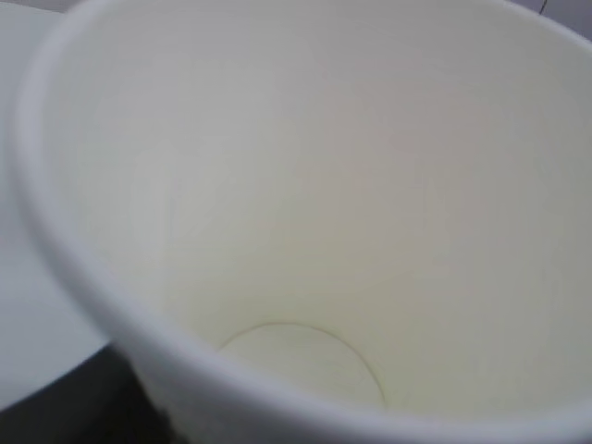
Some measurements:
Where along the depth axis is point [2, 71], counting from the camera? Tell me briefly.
Point [2, 71] has a depth from the camera of 34.1 cm.
